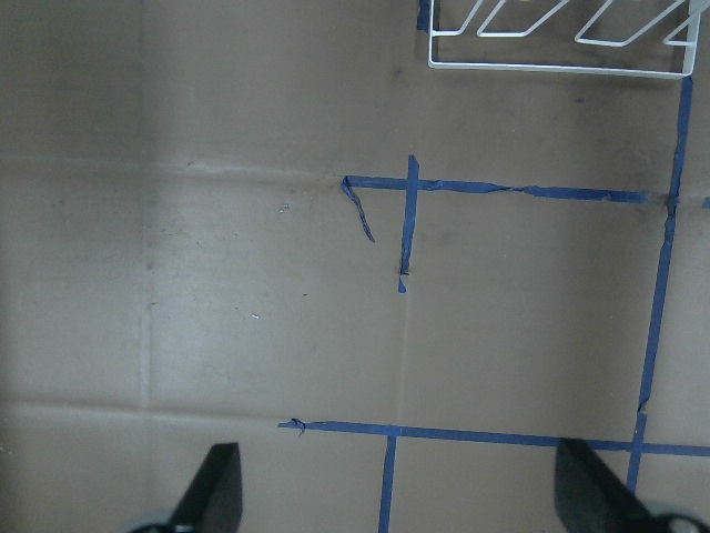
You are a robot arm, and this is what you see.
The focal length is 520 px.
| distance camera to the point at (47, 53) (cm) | 47.1 |
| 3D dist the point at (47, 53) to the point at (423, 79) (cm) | 34.5 |
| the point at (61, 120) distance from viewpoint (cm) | 47.9 |
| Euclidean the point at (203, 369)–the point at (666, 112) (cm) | 49.4 |
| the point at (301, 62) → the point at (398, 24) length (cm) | 9.3 |
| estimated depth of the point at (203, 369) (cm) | 51.0 |
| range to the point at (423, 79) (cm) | 46.5 |
